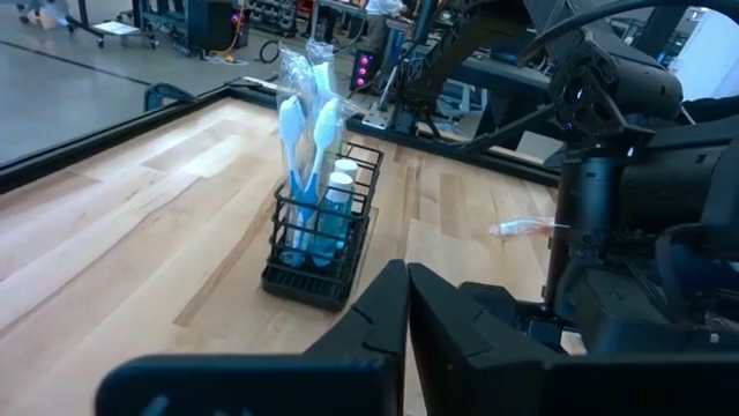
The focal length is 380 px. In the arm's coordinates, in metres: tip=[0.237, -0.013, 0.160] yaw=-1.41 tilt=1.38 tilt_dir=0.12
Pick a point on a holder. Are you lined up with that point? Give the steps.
Holder: at (314, 284)
Spot straight below the gripper: below the picture
Gap right in the picture ~ -0.026 m
Gap up in the picture ~ 0.167 m
Picture right, in the arm's axes = (cos(yaw), sin(yaw)) = (cos(-1.41), sin(-1.41)) = (0.160, -0.987)
Picture up, in the arm's axes = (-sin(yaw), cos(yaw)) = (0.987, 0.160)
Move = gap right * picture right + gap up * picture up = -0.026 * (0.160, -0.987) + 0.167 * (0.987, 0.160) = (0.161, 0.052) m
New position = tip + move = (0.237, -0.013) + (0.161, 0.052) = (0.398, 0.039) m
Distance to move = sqrt(0.161**2 + 0.052**2) = 0.169 m
Lined up (within 0.02 m)? 0.169 >= 0.02, so no
